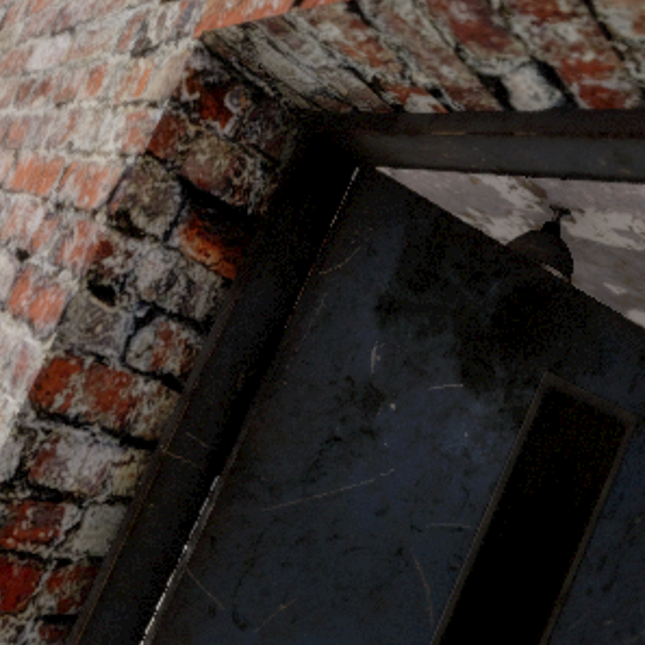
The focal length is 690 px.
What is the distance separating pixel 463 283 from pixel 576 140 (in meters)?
0.48

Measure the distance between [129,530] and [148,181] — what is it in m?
0.51

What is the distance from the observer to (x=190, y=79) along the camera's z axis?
1016 mm

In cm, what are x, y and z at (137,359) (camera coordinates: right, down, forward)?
(-26, 6, 105)

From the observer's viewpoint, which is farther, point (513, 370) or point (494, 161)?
point (513, 370)

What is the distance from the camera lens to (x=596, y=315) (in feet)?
4.15

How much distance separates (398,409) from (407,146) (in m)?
0.44

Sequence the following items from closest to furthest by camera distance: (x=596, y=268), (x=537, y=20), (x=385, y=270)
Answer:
(x=537, y=20)
(x=385, y=270)
(x=596, y=268)

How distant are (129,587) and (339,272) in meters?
0.58

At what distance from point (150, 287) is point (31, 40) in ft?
3.66

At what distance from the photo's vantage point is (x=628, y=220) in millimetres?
3481

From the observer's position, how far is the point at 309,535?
1.13m

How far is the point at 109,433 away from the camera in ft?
3.45

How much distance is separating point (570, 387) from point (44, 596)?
93 cm

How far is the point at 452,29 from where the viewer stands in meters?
0.69

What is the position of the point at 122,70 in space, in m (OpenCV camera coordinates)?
(-0.31, -0.41, 1.21)

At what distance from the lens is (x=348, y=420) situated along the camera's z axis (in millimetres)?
1139

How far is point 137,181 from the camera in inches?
39.5

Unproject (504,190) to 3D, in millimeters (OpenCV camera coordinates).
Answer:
(1063, -754, 3911)

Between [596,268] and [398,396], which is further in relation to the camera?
[596,268]

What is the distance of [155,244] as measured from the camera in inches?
40.7

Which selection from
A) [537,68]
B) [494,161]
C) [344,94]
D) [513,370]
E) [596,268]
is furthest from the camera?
[596,268]
